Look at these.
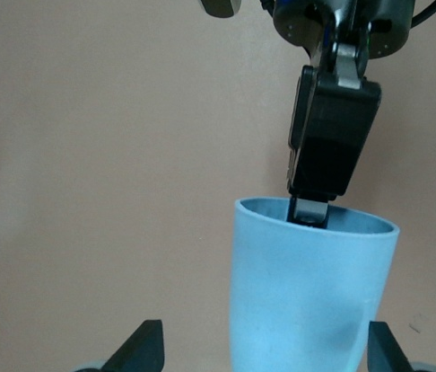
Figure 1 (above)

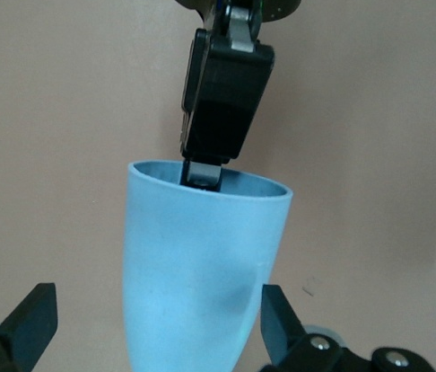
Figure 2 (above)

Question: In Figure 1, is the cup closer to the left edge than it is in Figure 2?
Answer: No

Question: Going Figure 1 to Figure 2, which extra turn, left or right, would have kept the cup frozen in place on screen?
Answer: Left

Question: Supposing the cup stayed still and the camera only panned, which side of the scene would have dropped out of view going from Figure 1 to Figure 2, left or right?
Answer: Left

